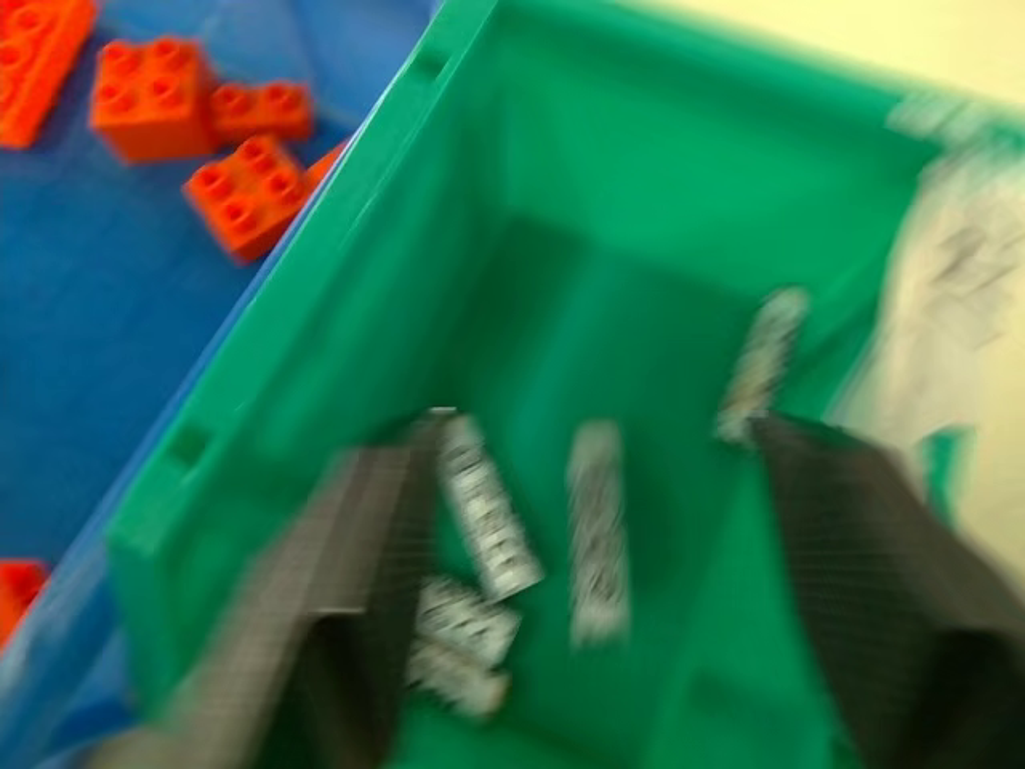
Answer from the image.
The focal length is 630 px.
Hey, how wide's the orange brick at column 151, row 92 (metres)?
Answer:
0.035 metres
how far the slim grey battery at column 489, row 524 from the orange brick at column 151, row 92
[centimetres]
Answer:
17.2 centimetres
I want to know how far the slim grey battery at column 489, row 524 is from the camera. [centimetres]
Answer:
17.4 centimetres
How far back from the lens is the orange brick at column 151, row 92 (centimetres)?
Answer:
19.8 centimetres
